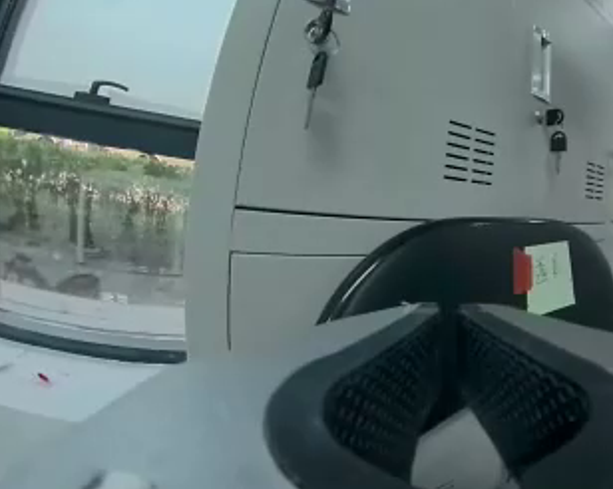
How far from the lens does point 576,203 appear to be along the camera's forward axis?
30.6 cm

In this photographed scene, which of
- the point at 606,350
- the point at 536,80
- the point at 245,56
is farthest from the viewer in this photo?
the point at 536,80

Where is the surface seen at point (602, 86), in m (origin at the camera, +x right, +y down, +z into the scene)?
(0.475, -0.248, 0.282)

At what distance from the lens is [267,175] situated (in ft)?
0.707

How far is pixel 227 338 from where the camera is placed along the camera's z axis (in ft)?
0.769

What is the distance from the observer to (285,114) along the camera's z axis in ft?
0.681

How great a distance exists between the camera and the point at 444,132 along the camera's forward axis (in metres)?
0.237

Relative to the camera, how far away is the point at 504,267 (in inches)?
9.54

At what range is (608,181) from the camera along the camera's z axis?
0.324 m

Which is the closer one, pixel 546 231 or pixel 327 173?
pixel 327 173

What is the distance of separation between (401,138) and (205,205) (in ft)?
0.509

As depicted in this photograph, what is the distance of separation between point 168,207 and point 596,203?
1.048 metres

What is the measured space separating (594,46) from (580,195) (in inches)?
11.05

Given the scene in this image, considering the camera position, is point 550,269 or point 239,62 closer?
point 239,62

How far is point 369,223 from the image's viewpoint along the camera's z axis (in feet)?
0.785

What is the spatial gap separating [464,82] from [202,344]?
12.31 inches

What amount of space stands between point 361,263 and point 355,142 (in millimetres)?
94

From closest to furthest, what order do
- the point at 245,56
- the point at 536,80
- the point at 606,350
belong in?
the point at 606,350 → the point at 245,56 → the point at 536,80

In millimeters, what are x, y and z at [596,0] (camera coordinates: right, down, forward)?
(488, -433, 243)

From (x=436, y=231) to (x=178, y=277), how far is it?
0.919 m

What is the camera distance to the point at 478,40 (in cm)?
22.2

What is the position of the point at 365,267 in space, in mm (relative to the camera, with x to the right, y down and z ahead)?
(42, 18, 228)
